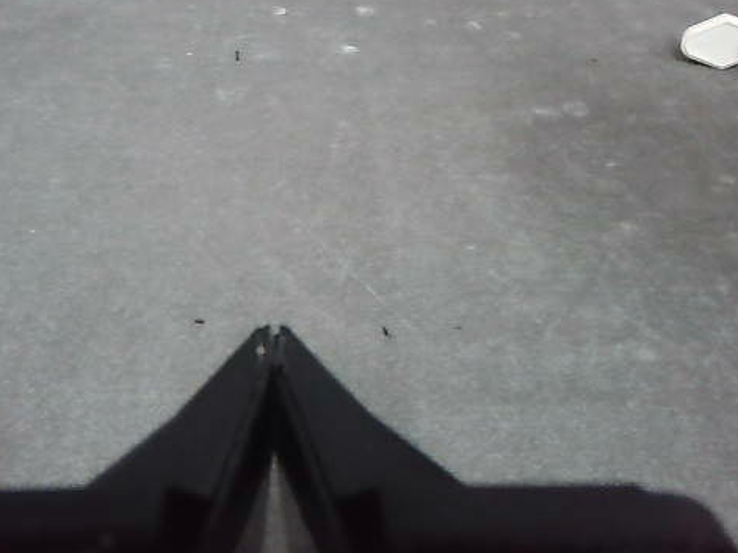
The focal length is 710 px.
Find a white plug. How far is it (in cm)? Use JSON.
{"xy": [718, 41], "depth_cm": 44.9}
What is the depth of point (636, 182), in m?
0.351
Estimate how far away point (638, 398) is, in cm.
24.6
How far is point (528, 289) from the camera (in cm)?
28.9
